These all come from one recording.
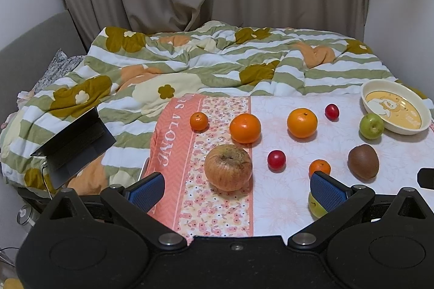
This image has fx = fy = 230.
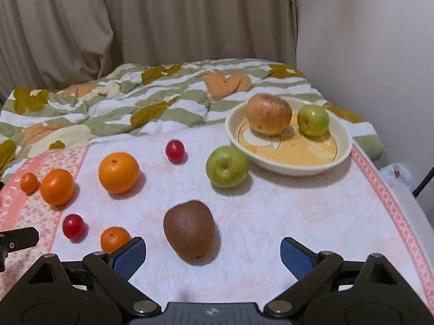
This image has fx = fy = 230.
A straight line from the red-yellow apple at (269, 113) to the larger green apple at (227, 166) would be 0.114 meters long.
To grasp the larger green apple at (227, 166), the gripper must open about 0.053 meters.
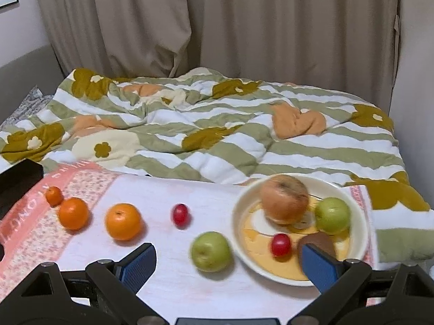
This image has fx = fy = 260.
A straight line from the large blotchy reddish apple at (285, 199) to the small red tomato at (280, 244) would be 0.061 meters long.
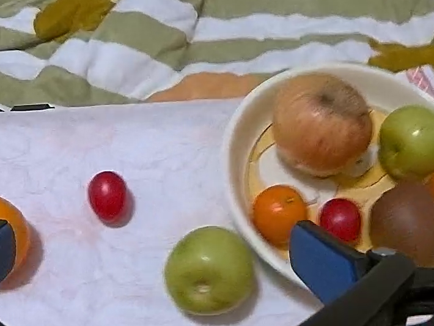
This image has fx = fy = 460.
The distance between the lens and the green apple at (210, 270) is 0.242 meters.
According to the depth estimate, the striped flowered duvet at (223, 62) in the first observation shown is 1.006 meters from the camera.
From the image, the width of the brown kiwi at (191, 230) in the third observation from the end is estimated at 0.052 meters.
